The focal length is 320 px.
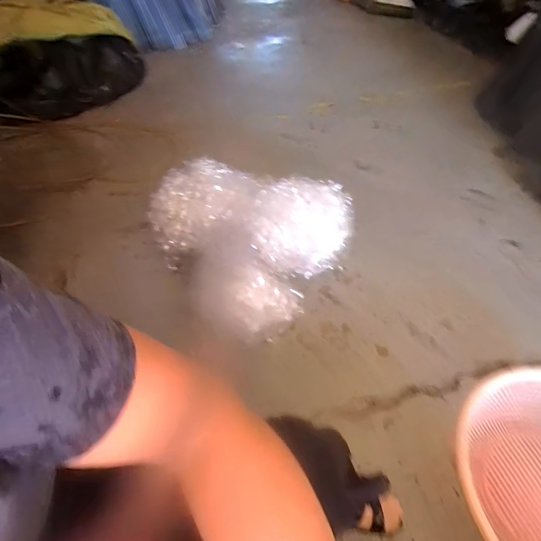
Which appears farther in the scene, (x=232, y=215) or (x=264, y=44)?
(x=264, y=44)

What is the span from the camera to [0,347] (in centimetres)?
14.0

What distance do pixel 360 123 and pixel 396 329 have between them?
976 mm

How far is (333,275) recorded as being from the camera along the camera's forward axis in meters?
0.943

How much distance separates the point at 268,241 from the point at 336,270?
0.849 feet

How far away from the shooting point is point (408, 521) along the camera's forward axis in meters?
0.620

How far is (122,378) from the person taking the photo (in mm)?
191

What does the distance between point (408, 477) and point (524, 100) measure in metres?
1.409

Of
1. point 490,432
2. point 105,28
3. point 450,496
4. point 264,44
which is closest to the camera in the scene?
point 450,496

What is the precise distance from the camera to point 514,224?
1.056 metres

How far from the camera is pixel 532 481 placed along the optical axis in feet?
2.097

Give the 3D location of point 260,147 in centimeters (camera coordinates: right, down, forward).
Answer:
(-5.4, -65.0, 170.7)

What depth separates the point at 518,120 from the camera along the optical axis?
1.262 m

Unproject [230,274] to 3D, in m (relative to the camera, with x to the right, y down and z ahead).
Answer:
(-0.100, 0.010, 0.806)

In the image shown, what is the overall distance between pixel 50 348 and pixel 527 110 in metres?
1.667

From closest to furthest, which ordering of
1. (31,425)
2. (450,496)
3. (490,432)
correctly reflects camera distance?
1. (31,425)
2. (450,496)
3. (490,432)

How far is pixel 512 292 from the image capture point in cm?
92.1

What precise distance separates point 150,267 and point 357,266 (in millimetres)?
647

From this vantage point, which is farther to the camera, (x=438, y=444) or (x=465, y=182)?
(x=465, y=182)

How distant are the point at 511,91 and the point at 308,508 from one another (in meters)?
1.656

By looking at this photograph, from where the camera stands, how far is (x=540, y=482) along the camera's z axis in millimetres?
633

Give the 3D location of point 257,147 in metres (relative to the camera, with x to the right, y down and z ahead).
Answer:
(-0.070, -0.653, 1.710)

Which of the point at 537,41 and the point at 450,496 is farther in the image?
the point at 537,41
